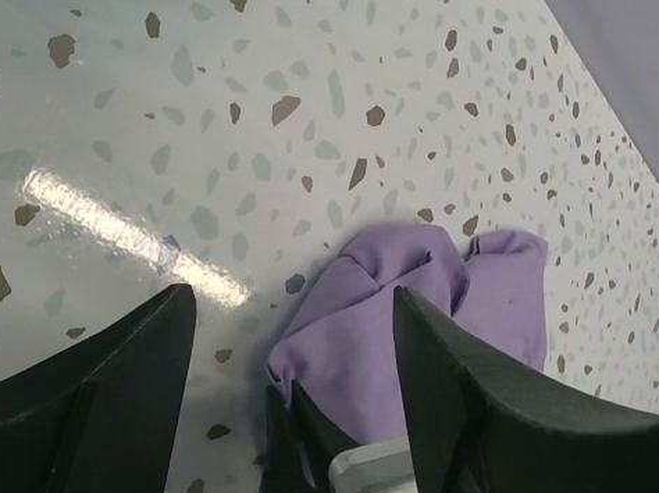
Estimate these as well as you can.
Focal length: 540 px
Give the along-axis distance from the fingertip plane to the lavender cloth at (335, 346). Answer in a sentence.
Projected onto the approach axis, the distance from the fingertips to the lavender cloth at (335, 346) comes to 6.7 centimeters.

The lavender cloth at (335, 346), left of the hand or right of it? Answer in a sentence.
Relative to the end effector, the lavender cloth at (335, 346) falls on the right.

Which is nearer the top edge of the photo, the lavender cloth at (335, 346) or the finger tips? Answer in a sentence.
The finger tips are closer to the top edge than the lavender cloth at (335, 346).

